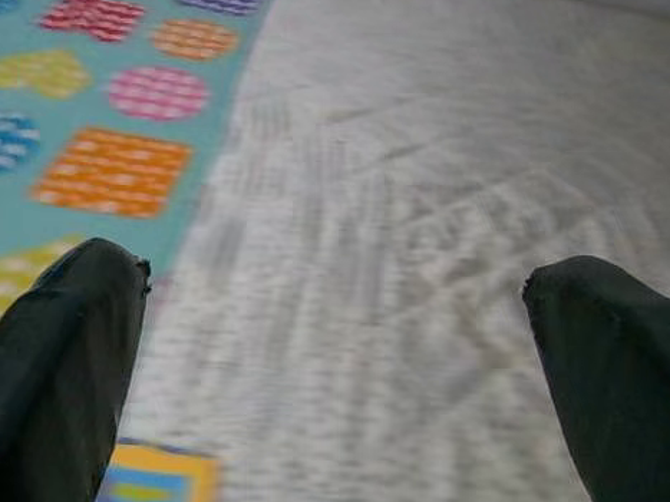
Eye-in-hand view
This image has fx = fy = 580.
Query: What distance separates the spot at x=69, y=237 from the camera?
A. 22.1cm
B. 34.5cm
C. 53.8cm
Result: C. 53.8cm
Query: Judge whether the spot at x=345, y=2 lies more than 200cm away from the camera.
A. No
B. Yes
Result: A. No
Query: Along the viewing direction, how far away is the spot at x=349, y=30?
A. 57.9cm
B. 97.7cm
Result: B. 97.7cm
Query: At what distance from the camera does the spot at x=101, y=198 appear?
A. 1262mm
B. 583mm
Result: B. 583mm
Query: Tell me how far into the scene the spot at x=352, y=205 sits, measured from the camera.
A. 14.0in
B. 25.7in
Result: B. 25.7in
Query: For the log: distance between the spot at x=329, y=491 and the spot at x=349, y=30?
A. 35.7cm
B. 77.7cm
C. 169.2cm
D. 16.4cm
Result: B. 77.7cm
